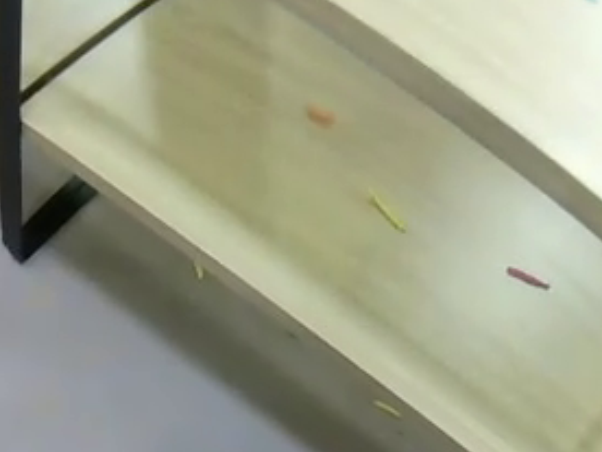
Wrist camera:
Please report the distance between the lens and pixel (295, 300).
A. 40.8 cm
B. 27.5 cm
A
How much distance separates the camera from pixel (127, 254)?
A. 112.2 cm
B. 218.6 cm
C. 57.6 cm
C
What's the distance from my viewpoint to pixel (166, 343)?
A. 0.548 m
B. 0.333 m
A
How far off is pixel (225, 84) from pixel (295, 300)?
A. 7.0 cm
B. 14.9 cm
B
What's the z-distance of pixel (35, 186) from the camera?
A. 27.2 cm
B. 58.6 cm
B
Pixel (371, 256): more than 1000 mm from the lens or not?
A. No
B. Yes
A
